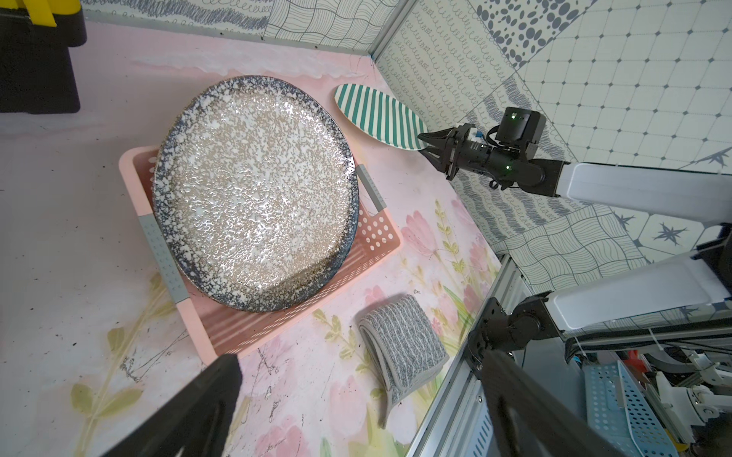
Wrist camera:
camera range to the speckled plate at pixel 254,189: 12.5 inches.
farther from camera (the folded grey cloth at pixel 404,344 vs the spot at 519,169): The spot at 519,169.
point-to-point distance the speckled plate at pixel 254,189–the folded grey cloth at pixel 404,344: 11.6 inches.
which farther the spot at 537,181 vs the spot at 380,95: The spot at 380,95.
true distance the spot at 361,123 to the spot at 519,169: 13.5 inches.
